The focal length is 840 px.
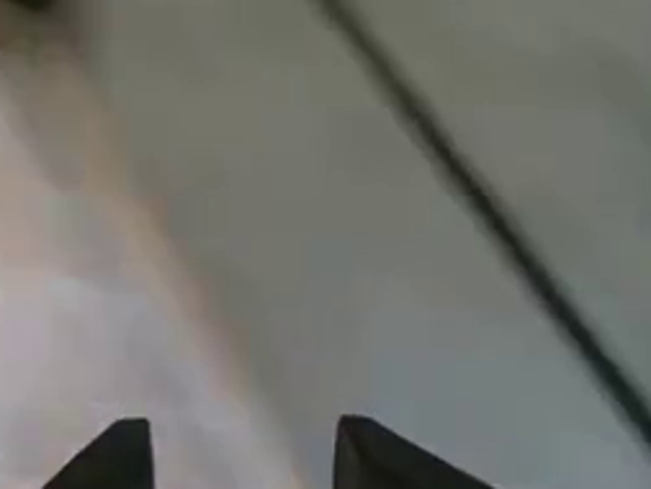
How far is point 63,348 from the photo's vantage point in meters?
0.37

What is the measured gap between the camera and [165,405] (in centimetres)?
37.6

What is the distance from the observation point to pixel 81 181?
430 millimetres

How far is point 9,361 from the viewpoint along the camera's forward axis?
1.171 ft

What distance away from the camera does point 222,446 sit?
37.6 centimetres

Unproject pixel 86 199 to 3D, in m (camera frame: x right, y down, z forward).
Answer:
(-0.124, -0.024, 0.425)

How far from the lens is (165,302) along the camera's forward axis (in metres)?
0.41

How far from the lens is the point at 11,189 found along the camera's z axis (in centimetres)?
41.0

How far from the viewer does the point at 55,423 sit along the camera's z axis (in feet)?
1.14

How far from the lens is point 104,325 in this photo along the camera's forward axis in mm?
386
